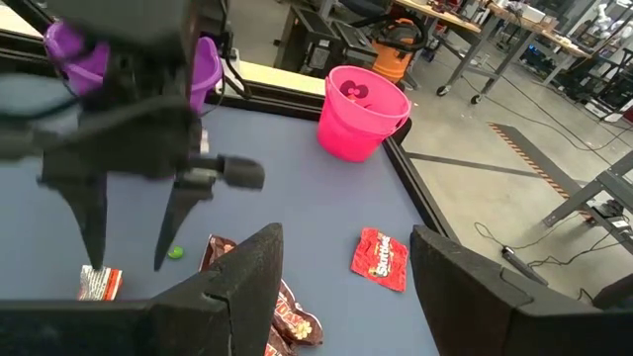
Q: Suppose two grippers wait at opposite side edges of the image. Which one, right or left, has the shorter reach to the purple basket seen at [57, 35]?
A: left
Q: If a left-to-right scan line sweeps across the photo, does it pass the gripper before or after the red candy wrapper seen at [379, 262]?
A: before
